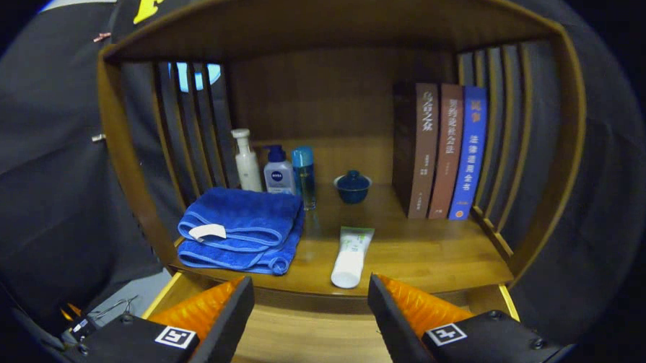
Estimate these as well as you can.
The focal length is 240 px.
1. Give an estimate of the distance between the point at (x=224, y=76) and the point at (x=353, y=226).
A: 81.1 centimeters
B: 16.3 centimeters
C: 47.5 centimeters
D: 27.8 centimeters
C
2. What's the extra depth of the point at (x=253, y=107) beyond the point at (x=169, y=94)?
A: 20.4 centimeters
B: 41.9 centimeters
A
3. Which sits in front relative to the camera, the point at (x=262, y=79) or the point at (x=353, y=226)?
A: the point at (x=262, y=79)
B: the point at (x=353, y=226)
B
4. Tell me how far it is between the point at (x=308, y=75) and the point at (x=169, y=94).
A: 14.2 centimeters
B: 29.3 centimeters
B
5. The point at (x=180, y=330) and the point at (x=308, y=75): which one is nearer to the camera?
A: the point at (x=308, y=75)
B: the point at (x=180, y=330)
B
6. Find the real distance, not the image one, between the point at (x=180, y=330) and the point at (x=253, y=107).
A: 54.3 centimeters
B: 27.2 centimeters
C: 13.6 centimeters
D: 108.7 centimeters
A
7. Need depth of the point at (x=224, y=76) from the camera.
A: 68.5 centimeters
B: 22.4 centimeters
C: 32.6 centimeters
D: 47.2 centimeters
D
